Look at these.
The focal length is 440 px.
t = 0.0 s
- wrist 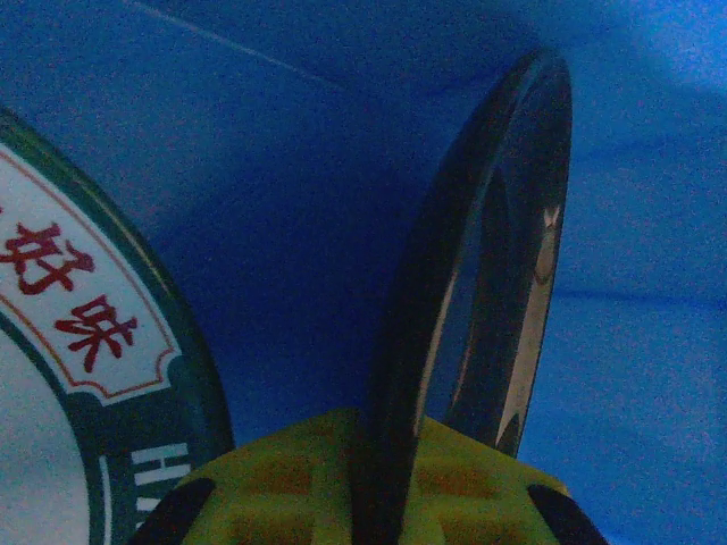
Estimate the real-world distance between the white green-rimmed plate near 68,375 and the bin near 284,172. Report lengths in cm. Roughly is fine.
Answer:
The white green-rimmed plate near 68,375 and the bin near 284,172 are 7cm apart.
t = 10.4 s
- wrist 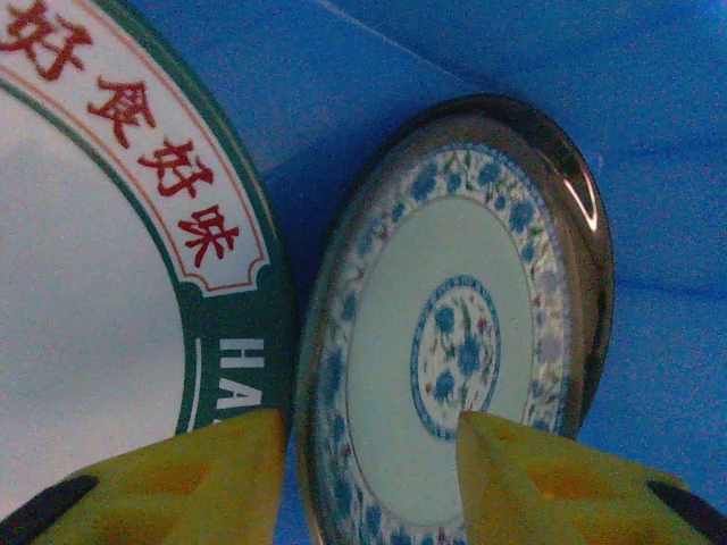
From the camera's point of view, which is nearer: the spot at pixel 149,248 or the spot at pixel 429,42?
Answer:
Of the spot at pixel 149,248 and the spot at pixel 429,42, the one in front from the camera's view is the spot at pixel 149,248.
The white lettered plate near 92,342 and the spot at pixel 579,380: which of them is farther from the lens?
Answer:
Of the white lettered plate near 92,342 and the spot at pixel 579,380, the more remote from the camera is the spot at pixel 579,380.
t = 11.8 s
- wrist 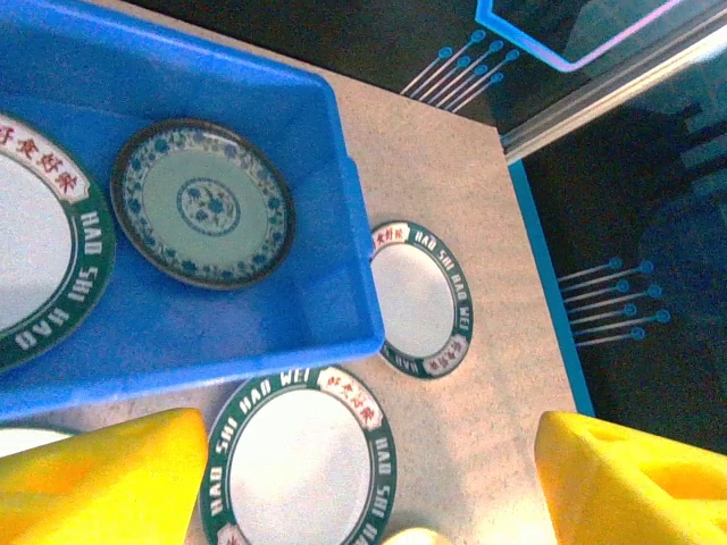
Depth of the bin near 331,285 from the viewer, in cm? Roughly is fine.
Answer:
In this image, the depth of the bin near 331,285 is roughly 37cm.
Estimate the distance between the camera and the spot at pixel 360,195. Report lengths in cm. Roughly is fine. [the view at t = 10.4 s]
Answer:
The spot at pixel 360,195 sits 11cm from the camera.
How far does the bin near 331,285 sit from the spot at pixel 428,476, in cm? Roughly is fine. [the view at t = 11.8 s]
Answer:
A string stretched from the spot at pixel 428,476 to the bin near 331,285 would measure 23cm.
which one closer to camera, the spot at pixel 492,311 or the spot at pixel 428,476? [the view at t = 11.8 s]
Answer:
Out of the spot at pixel 492,311 and the spot at pixel 428,476, closest to the camera is the spot at pixel 428,476.
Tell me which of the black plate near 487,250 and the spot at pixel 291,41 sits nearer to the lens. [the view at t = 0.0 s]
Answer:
Between the spot at pixel 291,41 and the black plate near 487,250, the nearer to the camera turns out to be the spot at pixel 291,41.
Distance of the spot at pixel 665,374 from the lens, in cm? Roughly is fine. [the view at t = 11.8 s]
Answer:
The distance between the lens and the spot at pixel 665,374 is 62cm.
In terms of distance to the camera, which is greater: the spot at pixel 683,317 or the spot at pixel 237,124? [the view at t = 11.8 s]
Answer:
Checking the spot at pixel 683,317 against the spot at pixel 237,124, the farther from the camera turns out to be the spot at pixel 683,317.
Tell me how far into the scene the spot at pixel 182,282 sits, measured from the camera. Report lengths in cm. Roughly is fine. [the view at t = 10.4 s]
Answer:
The range from the camera to the spot at pixel 182,282 is 10cm.
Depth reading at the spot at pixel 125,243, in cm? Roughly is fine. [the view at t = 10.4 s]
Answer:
From the lens, the spot at pixel 125,243 is about 10cm away.
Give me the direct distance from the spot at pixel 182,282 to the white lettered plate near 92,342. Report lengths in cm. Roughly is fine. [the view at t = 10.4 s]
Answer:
A straight line from the spot at pixel 182,282 to the white lettered plate near 92,342 would be 2cm long.
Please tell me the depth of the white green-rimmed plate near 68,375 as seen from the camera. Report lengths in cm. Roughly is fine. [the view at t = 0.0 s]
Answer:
The white green-rimmed plate near 68,375 sits 8cm from the camera.
